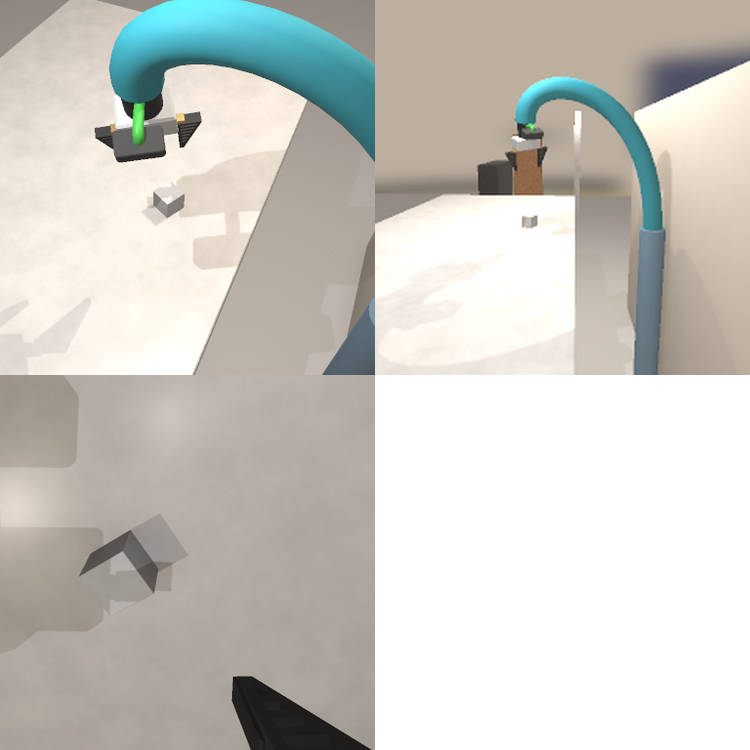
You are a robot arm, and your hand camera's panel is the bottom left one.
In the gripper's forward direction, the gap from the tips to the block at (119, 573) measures 7.8 inches.
